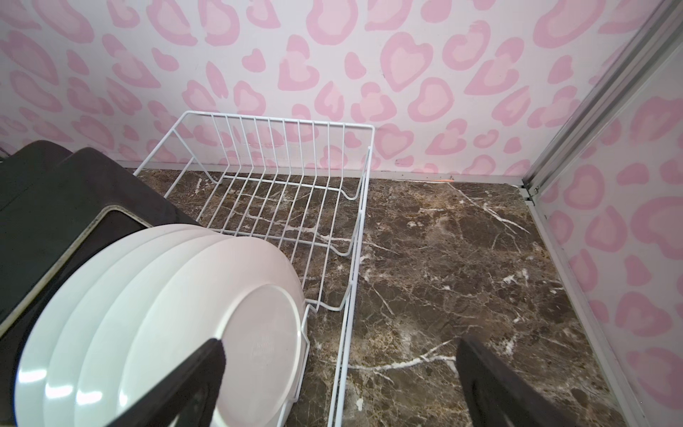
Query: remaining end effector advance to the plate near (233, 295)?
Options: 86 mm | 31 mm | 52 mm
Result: 86 mm
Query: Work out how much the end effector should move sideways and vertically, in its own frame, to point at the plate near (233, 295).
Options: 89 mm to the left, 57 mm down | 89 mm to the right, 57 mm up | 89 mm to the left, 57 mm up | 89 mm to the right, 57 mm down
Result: 89 mm to the left, 57 mm down
